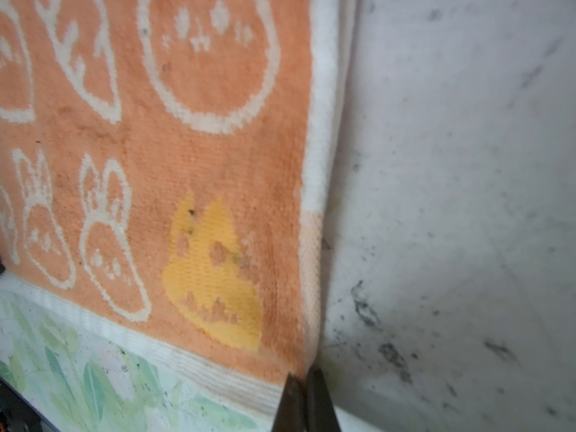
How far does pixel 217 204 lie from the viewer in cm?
9.0

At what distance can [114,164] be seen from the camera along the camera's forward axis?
4.35 inches

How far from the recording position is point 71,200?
0.441 feet

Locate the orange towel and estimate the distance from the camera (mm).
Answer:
(154, 139), 96 mm

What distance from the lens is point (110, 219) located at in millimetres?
121

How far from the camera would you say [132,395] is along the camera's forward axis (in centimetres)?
17.0

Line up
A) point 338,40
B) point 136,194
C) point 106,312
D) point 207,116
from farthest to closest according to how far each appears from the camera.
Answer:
point 106,312, point 136,194, point 207,116, point 338,40

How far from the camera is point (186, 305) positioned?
0.11 m

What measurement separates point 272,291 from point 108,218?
0.08 meters

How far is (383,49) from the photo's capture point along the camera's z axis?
6.1 cm

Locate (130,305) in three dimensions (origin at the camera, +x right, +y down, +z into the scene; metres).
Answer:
(-0.074, 0.040, 0.134)

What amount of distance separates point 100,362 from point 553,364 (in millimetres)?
226

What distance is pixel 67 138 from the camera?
4.86 inches

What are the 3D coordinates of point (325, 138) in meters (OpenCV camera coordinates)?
(0.010, -0.018, 0.070)

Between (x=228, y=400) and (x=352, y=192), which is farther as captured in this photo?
(x=228, y=400)

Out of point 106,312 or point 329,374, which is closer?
point 329,374

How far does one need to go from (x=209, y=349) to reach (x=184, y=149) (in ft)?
0.24

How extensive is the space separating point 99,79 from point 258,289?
3.53 inches
